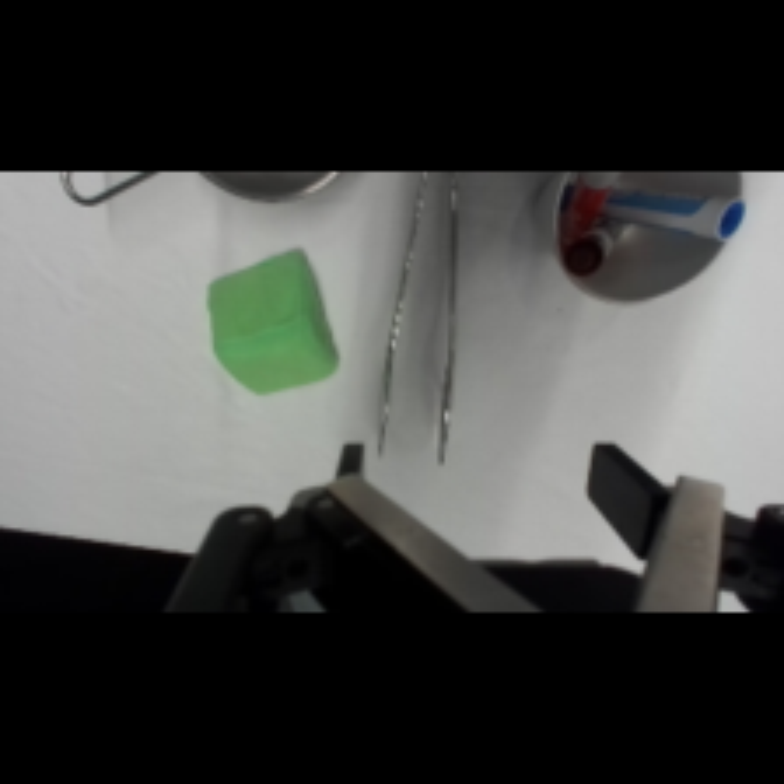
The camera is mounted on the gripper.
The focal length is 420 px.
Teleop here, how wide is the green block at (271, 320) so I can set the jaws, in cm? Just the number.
8.4
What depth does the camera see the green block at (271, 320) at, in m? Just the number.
0.315
